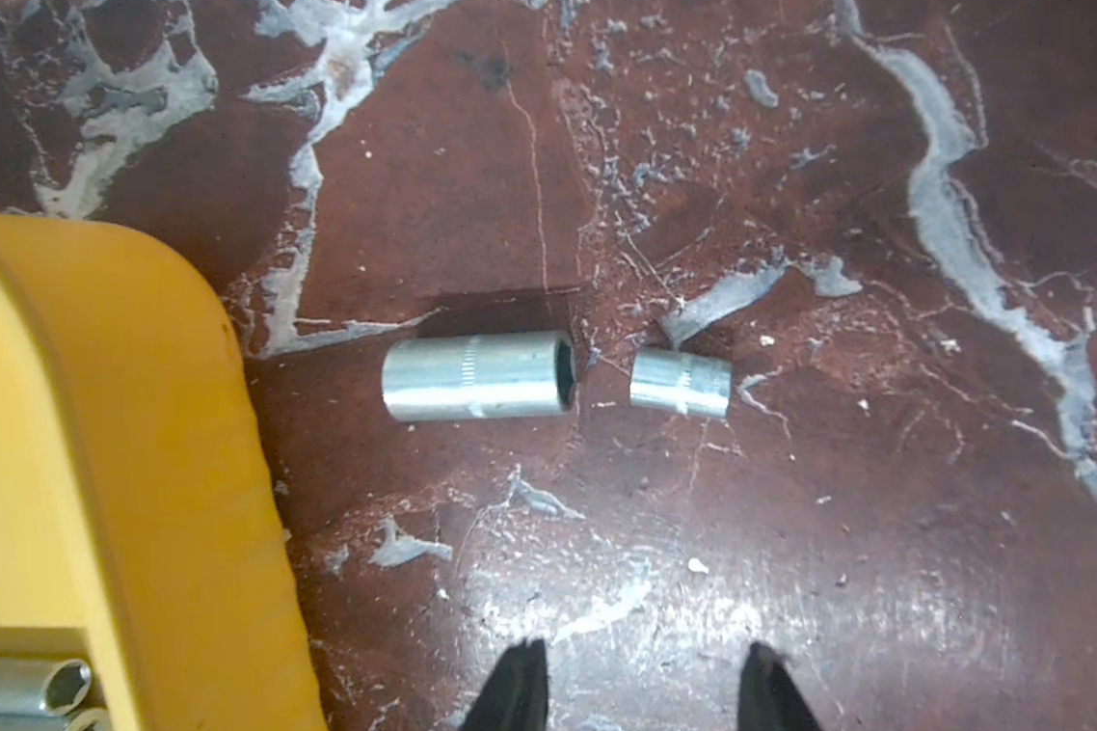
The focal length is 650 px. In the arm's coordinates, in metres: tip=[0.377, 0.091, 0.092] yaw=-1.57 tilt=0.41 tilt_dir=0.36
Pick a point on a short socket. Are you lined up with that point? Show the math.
Short socket: at (682, 385)
Spot straight below the gripper: (683, 486)
Gap right in the picture ~ 0.001 m
Gap up in the picture ~ 0.029 m
Picture right, in the arm's axes = (cos(yaw), sin(yaw)) = (cos(-1.57), sin(-1.57)) = (0.001, -1.000)
Picture up, in the arm's axes = (-sin(yaw), cos(yaw)) = (1.000, 0.001)
Move = gap right * picture right + gap up * picture up = 0.001 * (0.001, -1.000) + 0.029 * (1.000, 0.001) = (0.029, -0.001) m
Goal = tip + move = (0.377, 0.091) + (0.029, -0.001) = (0.406, 0.090) m
Length of the move = sqrt(0.029**2 + (-0.001)**2) = 0.029 m
Lined up (within 0.02 m)? 0.029 >= 0.02, so no
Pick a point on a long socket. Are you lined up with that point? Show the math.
Long socket: at (478, 376)
Spot straight below the gripper: (683, 486)
Gap right in the picture ~ -0.049 m
Gap up in the picture ~ 0.030 m
Picture right, in the arm's axes = (cos(yaw), sin(yaw)) = (cos(-1.57), sin(-1.57)) = (0.001, -1.000)
Picture up, in the arm's axes = (-sin(yaw), cos(yaw)) = (1.000, 0.001)
Move = gap right * picture right + gap up * picture up = -0.049 * (0.001, -1.000) + 0.030 * (1.000, 0.001) = (0.030, 0.049) m
Goal = tip + move = (0.377, 0.091) + (0.030, 0.049) = (0.407, 0.140) m
Length of the move = sqrt(0.030**2 + 0.049**2) = 0.057 m
Lined up (within 0.02 m)? 0.057 >= 0.02, so no
